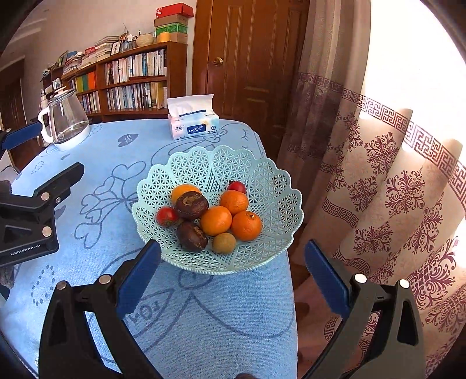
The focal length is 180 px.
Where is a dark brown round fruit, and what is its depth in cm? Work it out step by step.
Location: (191, 204)
Edge pixels: (179, 216), (202, 194)
Span in the image = sqrt((202 - 179)**2 + (216 - 194)**2) = 32 px
True span ~ 3.8 cm
Depth = focal length * true span / span in the image = 180 * 3.8 / 32 = 21.4 cm
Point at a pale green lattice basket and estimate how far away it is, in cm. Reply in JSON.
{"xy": [274, 200], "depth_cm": 26.0}
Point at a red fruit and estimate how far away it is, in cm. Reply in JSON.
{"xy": [167, 216], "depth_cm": 21.1}
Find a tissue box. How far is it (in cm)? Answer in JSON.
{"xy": [188, 121], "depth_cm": 41.3}
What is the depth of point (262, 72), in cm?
105.0
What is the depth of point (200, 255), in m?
0.201
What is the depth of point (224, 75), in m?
1.123
